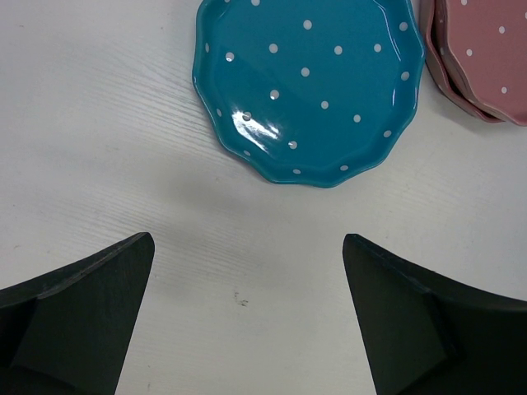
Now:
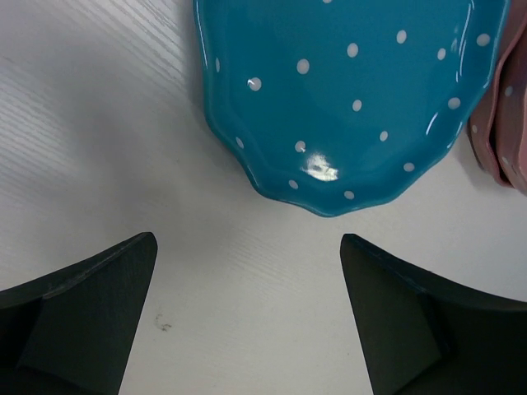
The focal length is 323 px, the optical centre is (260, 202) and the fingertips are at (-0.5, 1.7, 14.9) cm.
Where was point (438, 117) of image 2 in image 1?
[397, 89]
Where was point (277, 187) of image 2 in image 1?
[285, 176]
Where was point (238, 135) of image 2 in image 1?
[245, 148]
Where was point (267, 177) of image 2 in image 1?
[276, 171]
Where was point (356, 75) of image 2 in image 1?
[315, 85]
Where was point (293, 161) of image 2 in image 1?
[292, 156]
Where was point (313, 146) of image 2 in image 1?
[303, 141]
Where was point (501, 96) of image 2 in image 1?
[441, 56]
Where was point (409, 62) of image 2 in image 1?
[354, 62]
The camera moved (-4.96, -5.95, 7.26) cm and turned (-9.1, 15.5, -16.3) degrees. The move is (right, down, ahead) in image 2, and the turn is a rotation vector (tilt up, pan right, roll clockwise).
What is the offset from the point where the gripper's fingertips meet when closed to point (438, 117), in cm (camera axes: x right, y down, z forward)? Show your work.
Same point in image 1: (397, 89)
Lens distortion: small
Without the rotation = (397, 89) rotated by (9.1, -15.5, 16.3) degrees = (340, 72)
Parallax in x = 340 - 438 = -98 px
Pixels from centre = 340 - 260 = 80 px
Depth = (focal length · move right - pixels from centre · move ahead) / parallax = (323 · (-4.96) - 80 · 7.26) / (-98) = (-1602.08 - 580.8) / (-98) = -2182.88 / (-98) = 22.3 cm
Right of the camera ≈ 12.5 cm
Down from the camera ≈ -6.0 cm
From the fingertips = (right, down, depth) - fingertips = (12.5, -6.0, 22.3) - (-0.5, 1.7, 14.9) = (13.0, -7.7, 7.4) cm
Between the fingers? no
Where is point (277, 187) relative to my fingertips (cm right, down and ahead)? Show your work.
Same point in image 1: (285, 176)
Lens distortion: small
Without the rotation = (285, 176) rotated by (9.1, -15.5, 16.3) degrees = (211, 119)
Parallax in y = 119 - 187 = -68 px
Pixels from centre = 119 - 202 = -83 px
Depth = (focal length · move down - pixels from centre · move ahead) / parallax = (323 · (-5.95) - (-83) · 7.26) / (-68) = (-1921.85 - (-602.58)) / (-68) = -1319.27 / (-68) = 19.4 cm
Right of the camera = (x - centre x) · depth / focal length = (277 - 260) · 19.4 / 323 = 1.0 cm
Down from the camera = (y - centre y) · depth / focal length = (187 - 202) · 19.4 / 323 = -0.9 cm
From the fingertips = (right, down, depth) - fingertips = (1.0, -0.9, 19.4) - (-0.5, 1.7, 14.9) = (1.5, -2.6, 4.5) cm
Between the fingers? no
